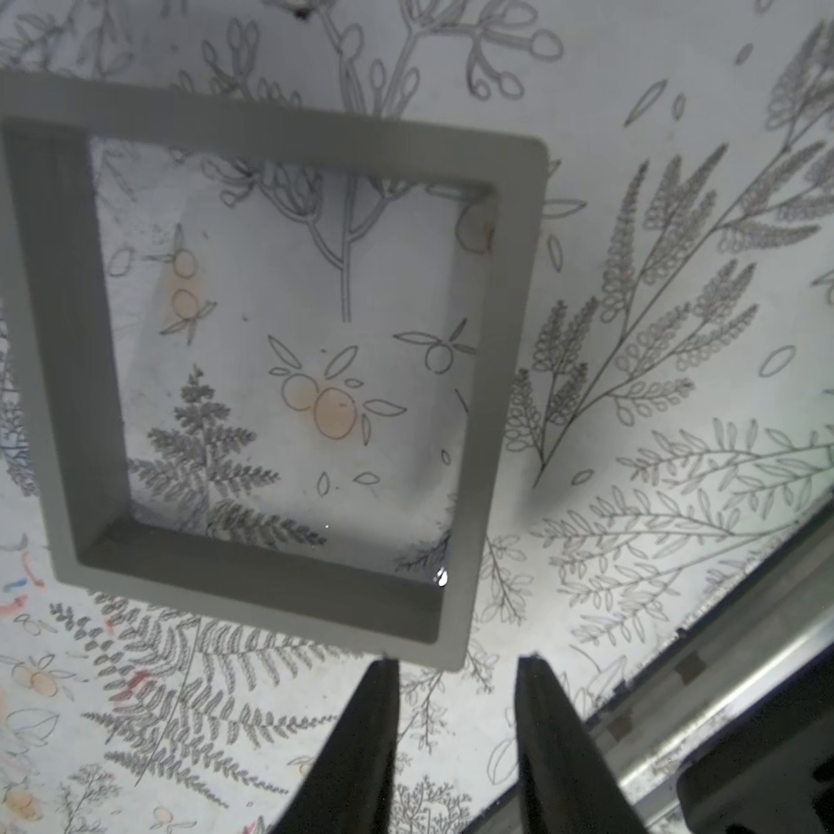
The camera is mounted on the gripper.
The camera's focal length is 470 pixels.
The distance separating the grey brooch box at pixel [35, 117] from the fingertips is 13.1 cm.
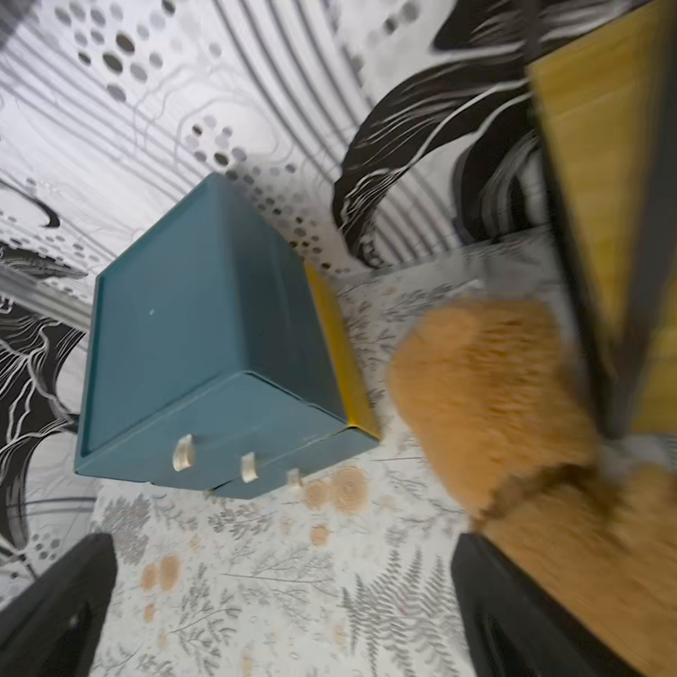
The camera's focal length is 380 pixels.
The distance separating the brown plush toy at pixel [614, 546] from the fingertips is 20.3 cm.
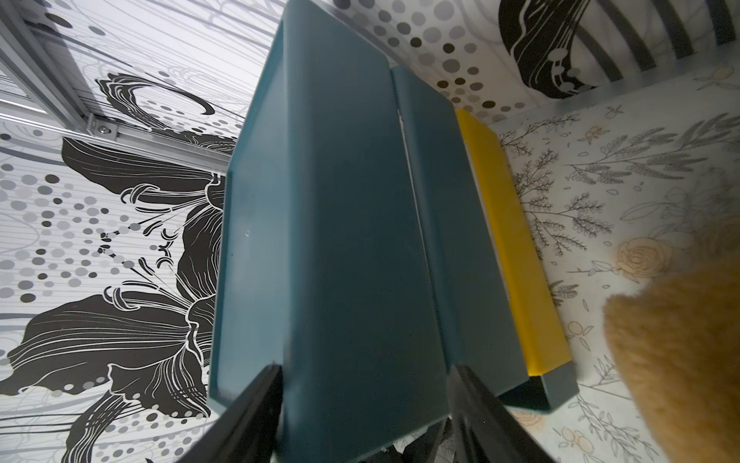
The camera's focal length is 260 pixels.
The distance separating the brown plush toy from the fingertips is 10.9 cm.
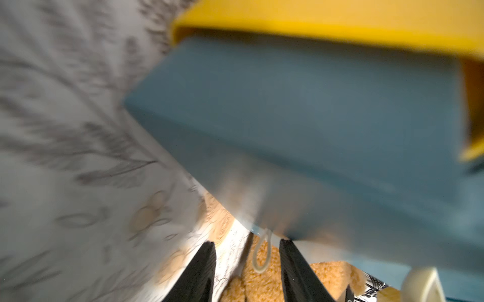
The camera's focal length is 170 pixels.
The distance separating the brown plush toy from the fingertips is 20.5 cm.
